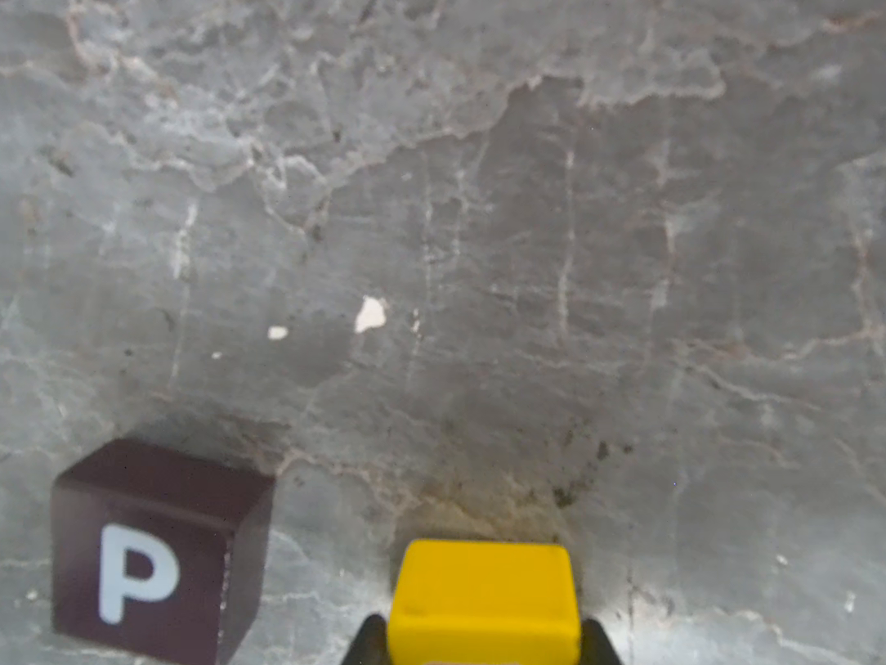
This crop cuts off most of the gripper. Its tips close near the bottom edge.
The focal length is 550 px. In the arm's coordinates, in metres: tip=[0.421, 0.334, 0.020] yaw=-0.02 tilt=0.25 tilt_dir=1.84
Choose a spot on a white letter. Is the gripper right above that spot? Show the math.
White letter: pixel (120, 538)
Where the gripper would land: (495, 642)
Error right in the picture ≈ -0.059 m
Error up in the picture ≈ 0.021 m
Picture right, in the arm's axes = (cos(yaw), sin(yaw)) = (cos(-0.02), sin(-0.02)) = (1.000, -0.020)
Picture up, in the arm's axes = (-sin(yaw), cos(yaw)) = (0.020, 1.000)
Move = error right × picture right + error up × picture up = -0.059 × (1.000, -0.020) + 0.021 × (0.020, 1.000) = (-0.059, 0.022) m
Target = tip + move = (0.421, 0.334) + (-0.059, 0.022) = (0.362, 0.356) m
Length of the move = √((-0.059)² + 0.022²) = 0.063 m
Lined up (within 0.02 m)? 0.063 ≥ 0.02, so no
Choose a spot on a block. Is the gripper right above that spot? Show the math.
Block: pixel (485, 617)
Where the gripper would land: (495, 642)
Error right in the picture ≈ -0.001 m
Error up in the picture ≈ 0.013 m
Picture right, in the arm's axes = (cos(yaw), sin(yaw)) = (cos(-0.02), sin(-0.02)) = (1.000, -0.020)
Picture up, in the arm's axes = (-sin(yaw), cos(yaw)) = (0.020, 1.000)
Move = error right × picture right + error up × picture up = -0.001 × (1.000, -0.020) + 0.013 × (0.020, 1.000) = (-0.001, 0.013) m
Target = tip + move = (0.421, 0.334) + (-0.001, 0.013) = (0.420, 0.347) m
Length of the move = √((-0.001)² + 0.013²) = 0.013 m
Lined up (within 0.02 m)? 0.013 < 0.02, so yes
